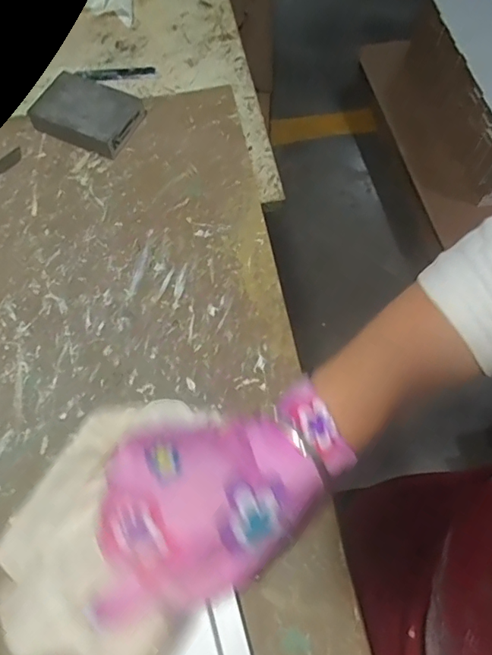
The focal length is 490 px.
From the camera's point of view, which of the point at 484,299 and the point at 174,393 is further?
the point at 174,393

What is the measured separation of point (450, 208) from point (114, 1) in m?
1.18

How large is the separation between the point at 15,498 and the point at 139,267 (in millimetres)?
223

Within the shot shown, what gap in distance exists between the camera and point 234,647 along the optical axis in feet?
1.08

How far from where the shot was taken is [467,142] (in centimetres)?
139.1

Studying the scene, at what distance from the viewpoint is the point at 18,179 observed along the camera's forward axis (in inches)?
20.13

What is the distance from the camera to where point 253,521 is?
0.847 feet

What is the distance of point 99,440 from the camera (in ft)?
1.15

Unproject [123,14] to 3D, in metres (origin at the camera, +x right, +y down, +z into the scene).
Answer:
(-0.159, -0.408, 0.635)

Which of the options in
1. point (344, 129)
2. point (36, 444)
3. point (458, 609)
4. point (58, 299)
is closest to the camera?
point (458, 609)

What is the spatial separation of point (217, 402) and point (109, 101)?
0.34 meters

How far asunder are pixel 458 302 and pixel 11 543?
348 millimetres

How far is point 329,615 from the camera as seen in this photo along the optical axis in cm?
35.1

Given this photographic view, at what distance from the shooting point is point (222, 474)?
26.2cm

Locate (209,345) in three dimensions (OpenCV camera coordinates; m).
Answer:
(-0.033, 0.016, 0.435)

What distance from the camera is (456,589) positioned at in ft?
0.82

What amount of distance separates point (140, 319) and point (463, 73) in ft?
4.88

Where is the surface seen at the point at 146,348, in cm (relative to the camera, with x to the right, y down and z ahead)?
(-8.9, 1.9, 43.5)

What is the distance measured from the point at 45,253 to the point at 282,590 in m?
0.36

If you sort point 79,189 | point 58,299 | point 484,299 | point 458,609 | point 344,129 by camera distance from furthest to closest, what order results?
point 344,129 > point 79,189 > point 58,299 > point 484,299 > point 458,609

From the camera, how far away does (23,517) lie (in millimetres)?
354

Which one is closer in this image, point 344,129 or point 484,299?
point 484,299

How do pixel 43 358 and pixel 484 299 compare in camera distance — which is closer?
pixel 484 299
